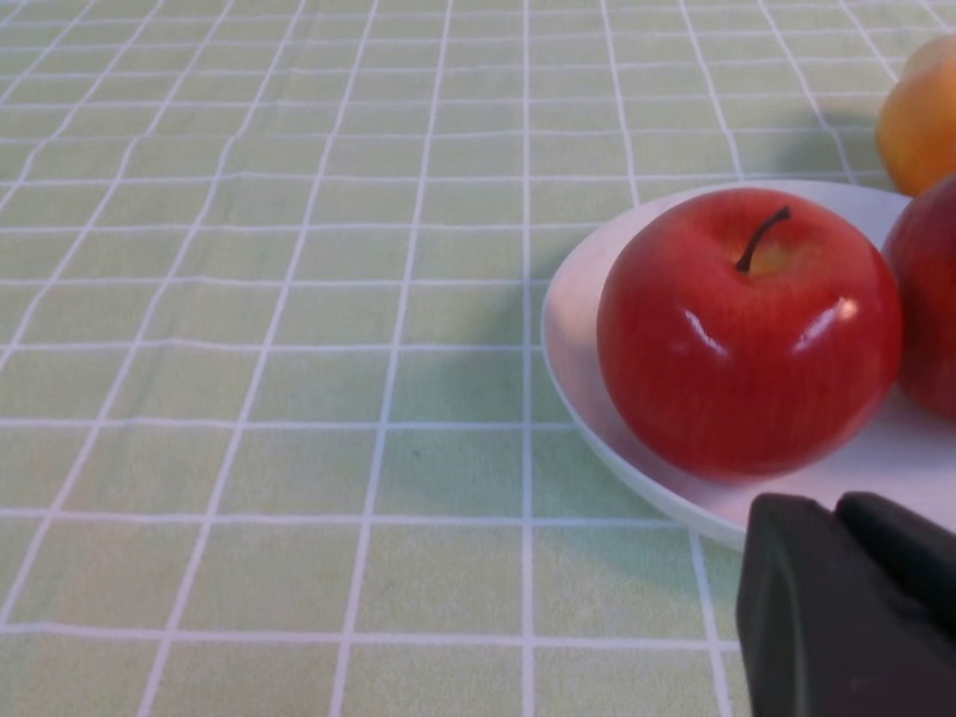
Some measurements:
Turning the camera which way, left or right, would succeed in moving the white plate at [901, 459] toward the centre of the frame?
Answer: right
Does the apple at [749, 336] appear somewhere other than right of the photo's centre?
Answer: no
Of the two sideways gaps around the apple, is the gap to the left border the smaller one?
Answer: no
